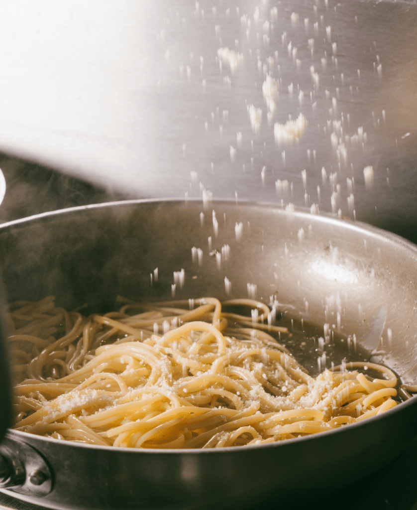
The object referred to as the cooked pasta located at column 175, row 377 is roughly 215 millimetres long.
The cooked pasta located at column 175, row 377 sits 444 millimetres from the camera.
